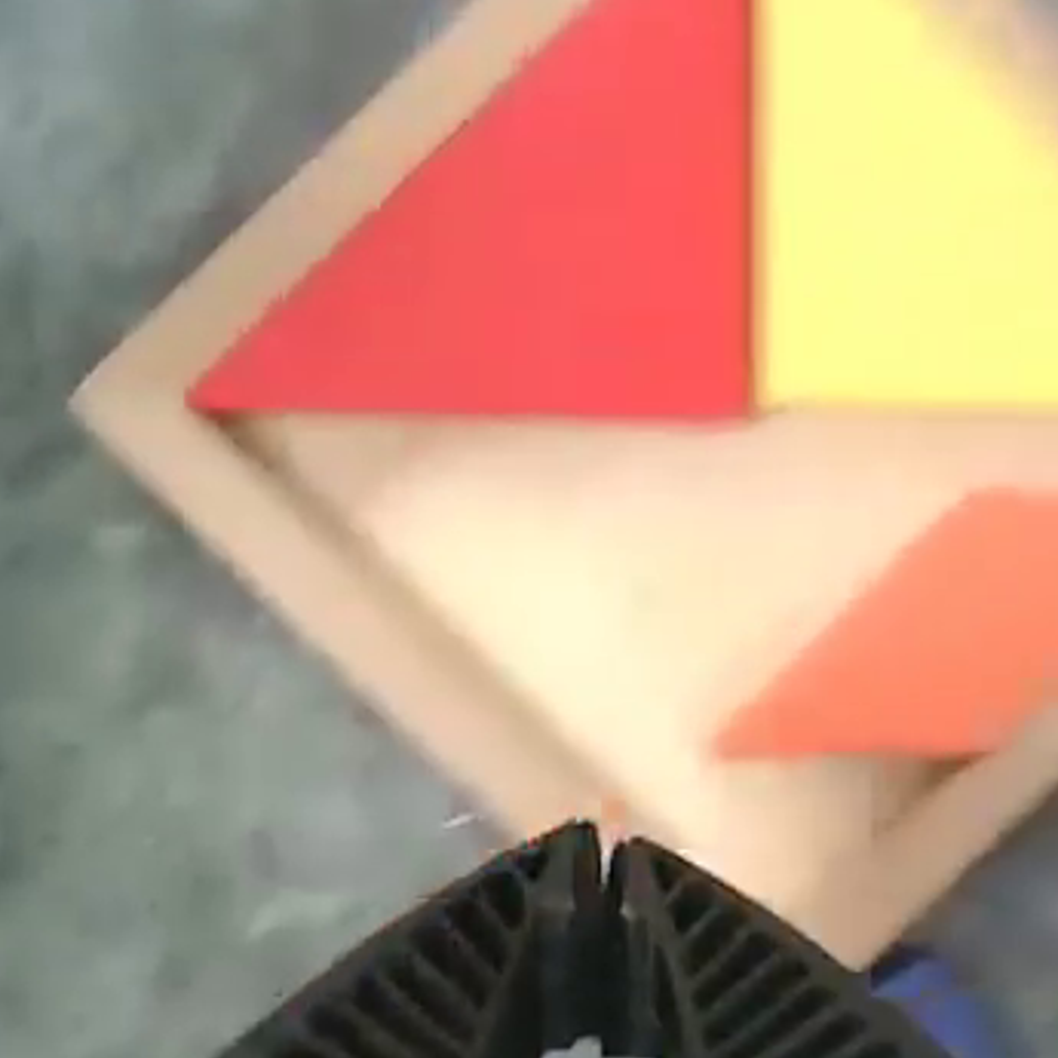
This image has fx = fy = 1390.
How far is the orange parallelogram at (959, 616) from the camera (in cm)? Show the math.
Actual size ≈ 2.7 cm
Edges: (900, 552), (1040, 702)
Size in the image = sqrt((1040 - 900)^2 + (702 - 552)^2) = 205 px
Distance from the camera = focal length * actual size / size in the image = 1390 * 2.7 / 205 = 18.3 cm
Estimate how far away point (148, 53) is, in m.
0.176
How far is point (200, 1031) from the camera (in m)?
0.191
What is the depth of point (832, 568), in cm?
18.5
